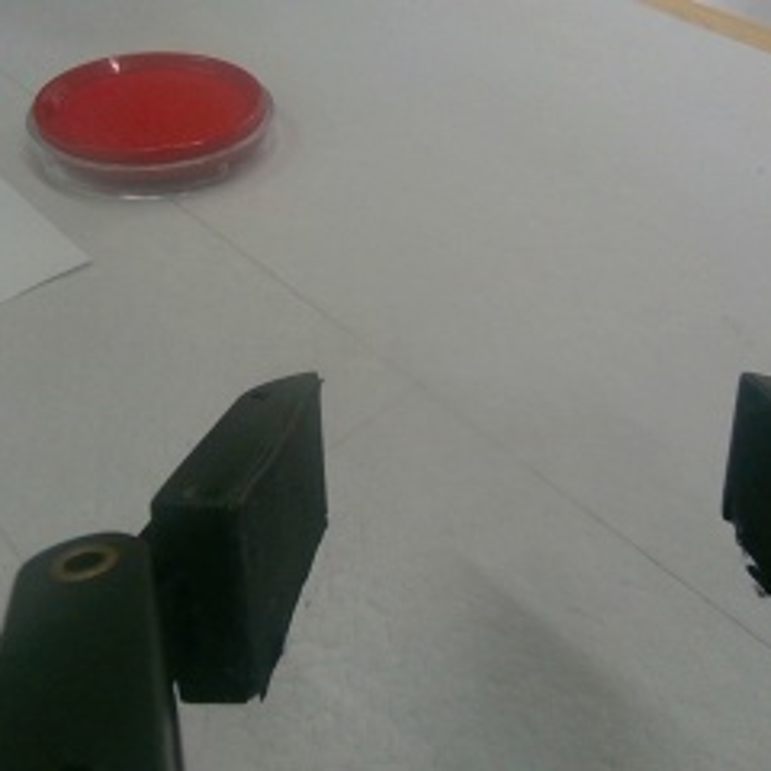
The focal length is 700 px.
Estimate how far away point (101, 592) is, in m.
0.060
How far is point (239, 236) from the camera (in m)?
0.216
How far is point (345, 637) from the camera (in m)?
0.135
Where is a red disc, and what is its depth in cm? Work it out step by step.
Location: (136, 107)
Endpoints: (33, 107), (268, 107)
Size in pixels = 268 - 33 = 235 px
Real size ≈ 7.6 cm
Depth = focal length * real size / size in pixels = 700 * 7.6 / 235 = 22.6 cm
